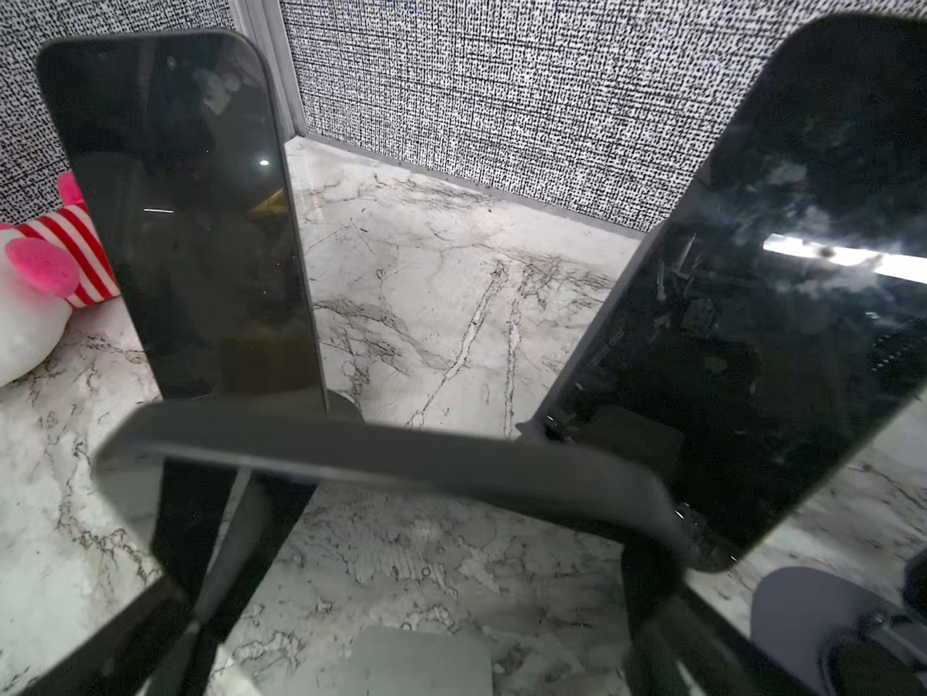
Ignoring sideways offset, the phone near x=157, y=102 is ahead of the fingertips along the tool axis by 0.080 m.
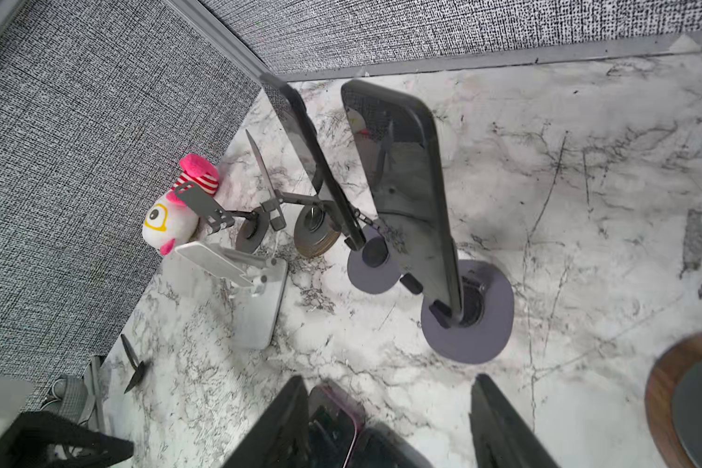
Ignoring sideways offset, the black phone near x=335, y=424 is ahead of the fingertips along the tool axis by 0.116 m.
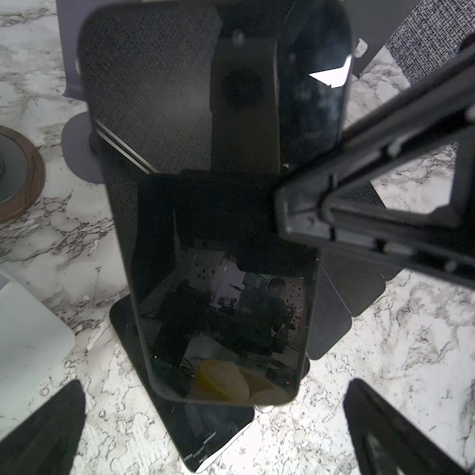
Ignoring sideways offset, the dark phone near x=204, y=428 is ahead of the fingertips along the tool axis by 0.073 m.
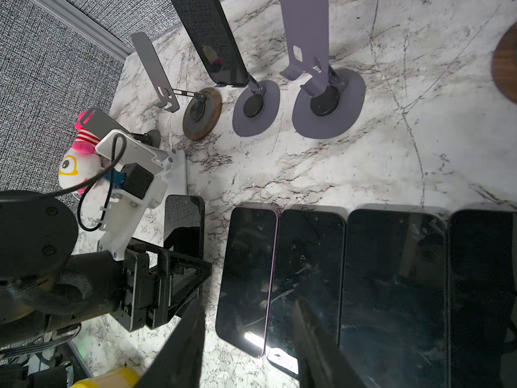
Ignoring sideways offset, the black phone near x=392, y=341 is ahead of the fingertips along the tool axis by 0.043 m.
